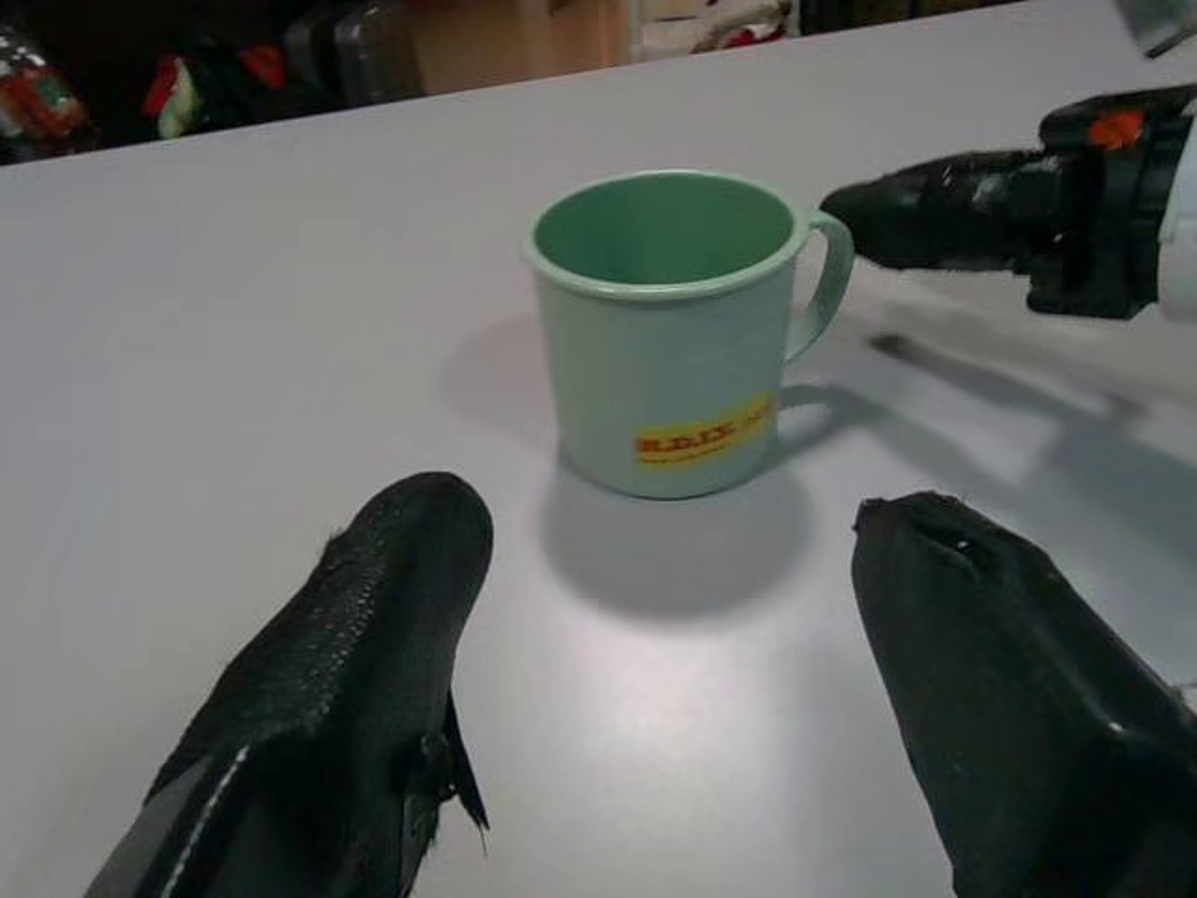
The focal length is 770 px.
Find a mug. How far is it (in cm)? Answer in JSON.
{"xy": [664, 339], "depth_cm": 22.8}
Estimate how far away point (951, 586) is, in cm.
7.8
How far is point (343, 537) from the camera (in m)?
0.082
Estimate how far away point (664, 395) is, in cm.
24.2
